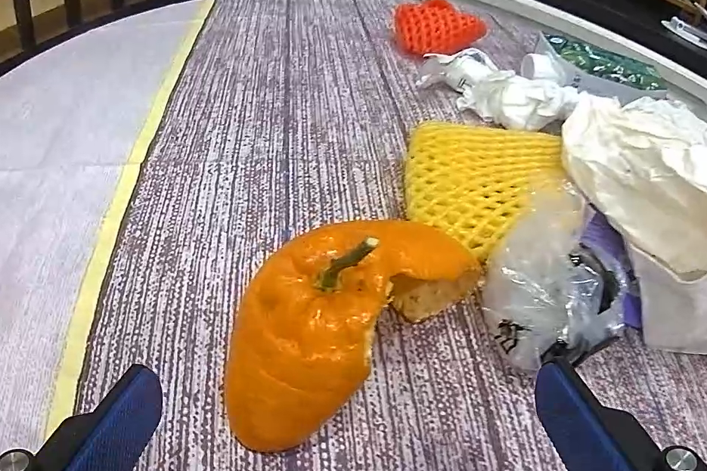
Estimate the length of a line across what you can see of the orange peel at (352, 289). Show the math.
Real size ≈ 9.2 cm
Edge pixels: (225, 404), (425, 224)
Apparent size = √((425 − 225)² + (404 − 224)²) = 269 px
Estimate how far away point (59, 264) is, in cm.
19.5
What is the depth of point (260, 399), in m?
0.14
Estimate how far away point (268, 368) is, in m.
0.13
